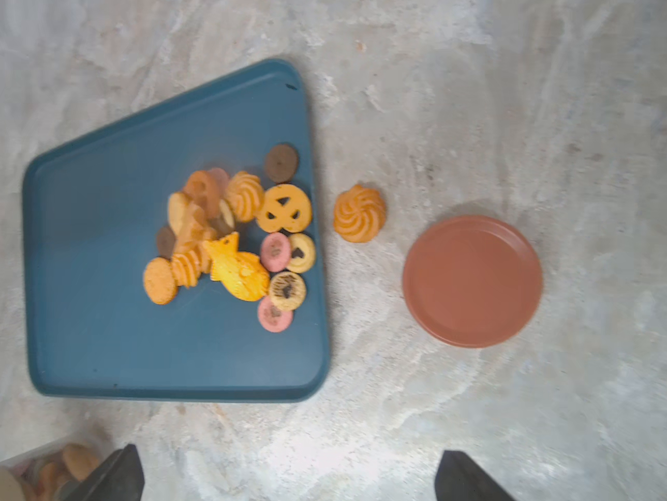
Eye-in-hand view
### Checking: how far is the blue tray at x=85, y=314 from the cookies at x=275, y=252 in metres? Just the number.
0.251

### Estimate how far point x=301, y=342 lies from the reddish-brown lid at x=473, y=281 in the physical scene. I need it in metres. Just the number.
0.136

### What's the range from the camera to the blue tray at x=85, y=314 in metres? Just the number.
0.357

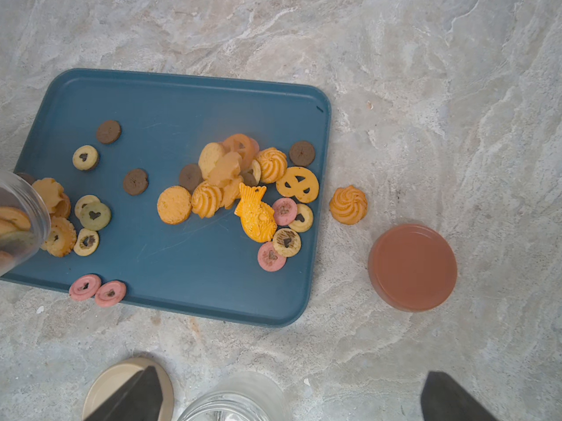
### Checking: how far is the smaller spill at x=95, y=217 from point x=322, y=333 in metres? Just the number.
0.287

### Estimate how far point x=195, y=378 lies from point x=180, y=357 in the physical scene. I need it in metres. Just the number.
0.025

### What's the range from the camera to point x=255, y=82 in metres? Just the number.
0.385

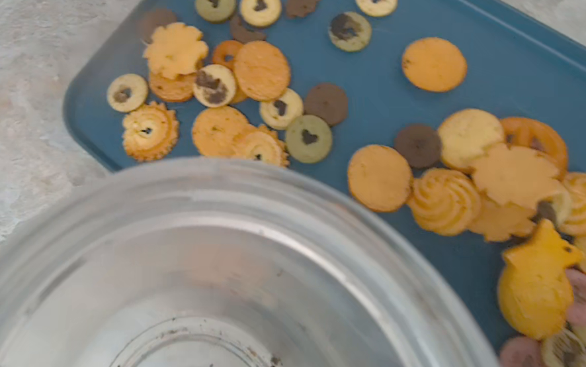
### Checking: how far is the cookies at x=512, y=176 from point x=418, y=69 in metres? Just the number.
0.092

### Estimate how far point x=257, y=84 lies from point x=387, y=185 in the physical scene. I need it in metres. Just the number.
0.108

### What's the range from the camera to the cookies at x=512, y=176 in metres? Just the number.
0.300

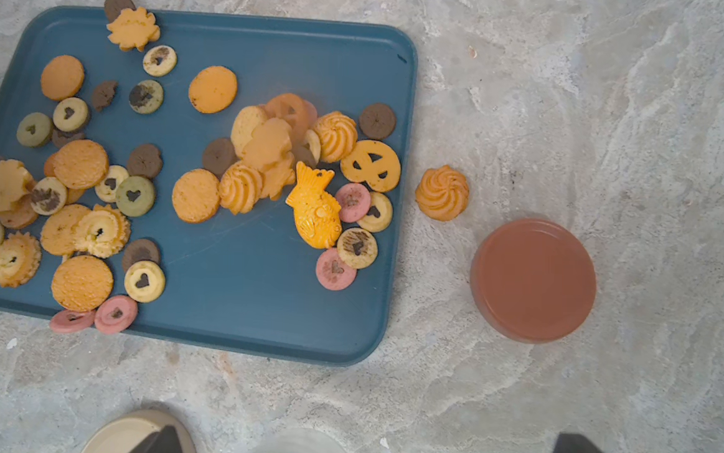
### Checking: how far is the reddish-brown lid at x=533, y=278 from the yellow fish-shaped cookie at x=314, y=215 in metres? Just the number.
0.162

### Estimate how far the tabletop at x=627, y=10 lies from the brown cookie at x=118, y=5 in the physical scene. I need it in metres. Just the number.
0.461

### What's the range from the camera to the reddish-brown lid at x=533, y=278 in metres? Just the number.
0.297

